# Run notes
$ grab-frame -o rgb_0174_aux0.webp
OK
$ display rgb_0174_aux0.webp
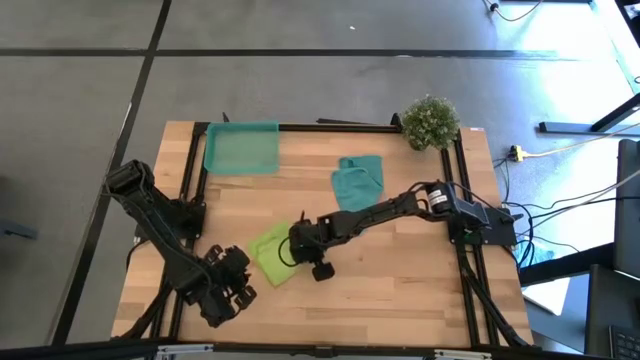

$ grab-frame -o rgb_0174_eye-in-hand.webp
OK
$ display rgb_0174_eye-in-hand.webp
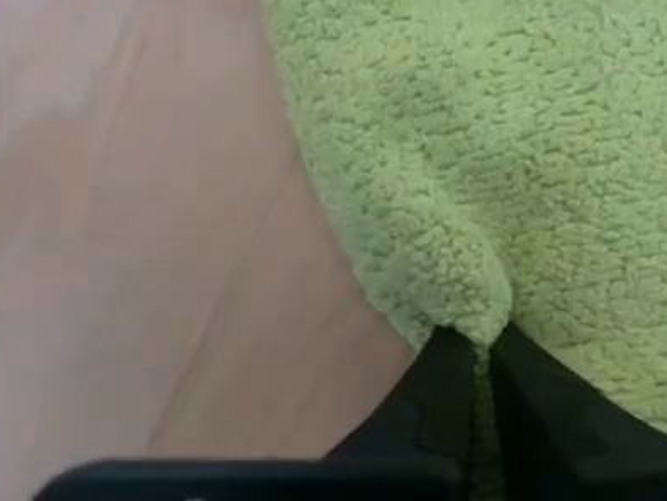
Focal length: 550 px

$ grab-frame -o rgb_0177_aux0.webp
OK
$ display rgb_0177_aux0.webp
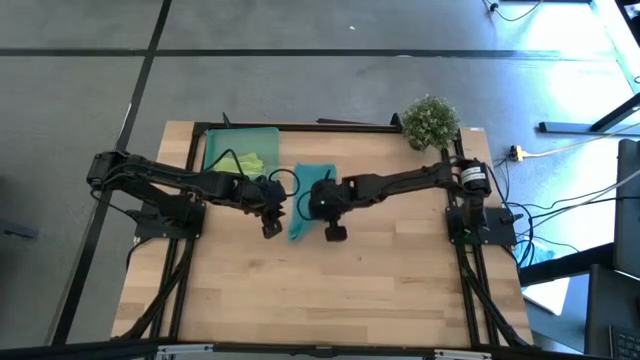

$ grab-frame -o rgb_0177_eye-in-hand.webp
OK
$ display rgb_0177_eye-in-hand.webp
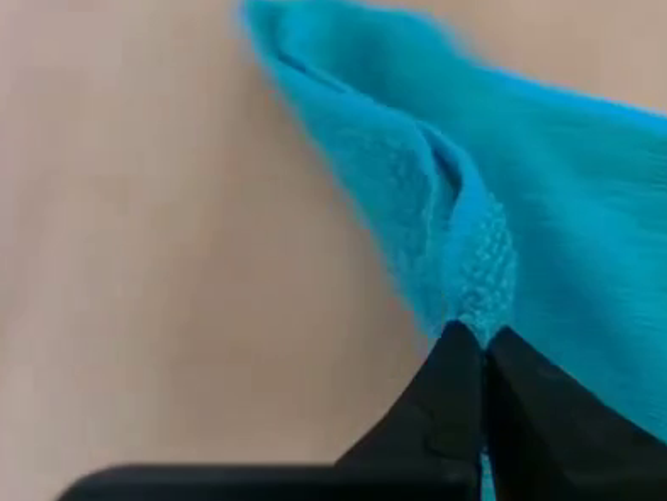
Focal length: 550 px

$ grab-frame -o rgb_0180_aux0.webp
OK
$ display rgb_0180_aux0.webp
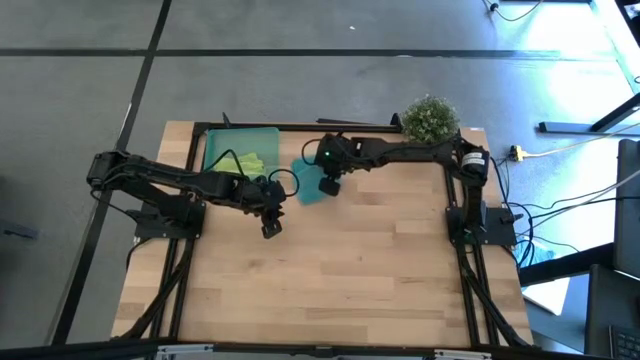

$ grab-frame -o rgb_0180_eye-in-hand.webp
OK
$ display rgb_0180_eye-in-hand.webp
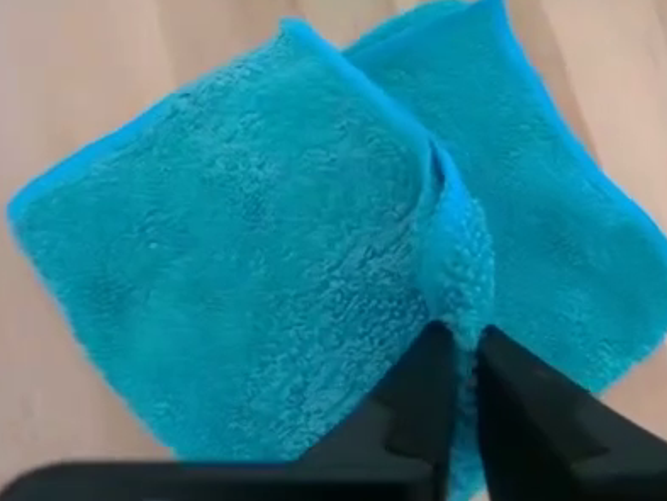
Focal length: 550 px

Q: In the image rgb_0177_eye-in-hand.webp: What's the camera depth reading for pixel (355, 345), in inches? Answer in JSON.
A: {"value_in": 6.5}
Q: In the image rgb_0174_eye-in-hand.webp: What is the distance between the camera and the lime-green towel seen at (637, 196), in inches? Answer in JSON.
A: {"value_in": 3.8}
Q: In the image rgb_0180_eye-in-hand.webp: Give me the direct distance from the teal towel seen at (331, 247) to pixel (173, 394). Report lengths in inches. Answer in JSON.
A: {"value_in": 2.4}
